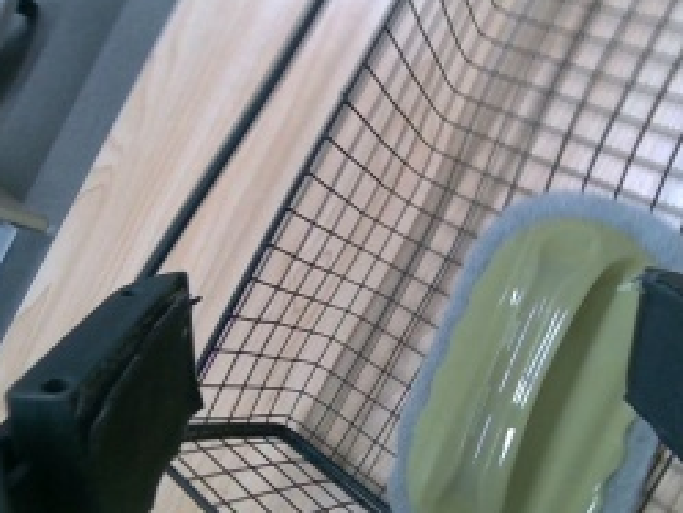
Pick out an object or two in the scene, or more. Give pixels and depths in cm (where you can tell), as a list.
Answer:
- mesh [346,218]
- scrubber [522,410]: 17.3 cm

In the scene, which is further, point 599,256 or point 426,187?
point 426,187

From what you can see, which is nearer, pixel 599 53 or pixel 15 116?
pixel 599 53

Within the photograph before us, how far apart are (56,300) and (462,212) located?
25.6 centimetres

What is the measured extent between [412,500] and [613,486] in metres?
0.061

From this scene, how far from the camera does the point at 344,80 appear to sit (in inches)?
11.55

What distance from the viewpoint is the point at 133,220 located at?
344mm

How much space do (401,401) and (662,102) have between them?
150 millimetres

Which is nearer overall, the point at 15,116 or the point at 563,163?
the point at 563,163

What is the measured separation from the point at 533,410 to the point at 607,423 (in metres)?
0.023

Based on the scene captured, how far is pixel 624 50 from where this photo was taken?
230 mm

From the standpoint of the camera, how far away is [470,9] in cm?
26.7

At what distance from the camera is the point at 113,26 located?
146.8 cm

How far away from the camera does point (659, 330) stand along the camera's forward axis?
89 mm

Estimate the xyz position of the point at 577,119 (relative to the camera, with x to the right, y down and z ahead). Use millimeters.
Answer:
(92, -54, 233)

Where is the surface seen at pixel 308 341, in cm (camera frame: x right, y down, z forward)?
(-1.5, 3.8, 26.5)

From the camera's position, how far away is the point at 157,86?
363mm

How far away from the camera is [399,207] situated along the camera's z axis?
260 mm
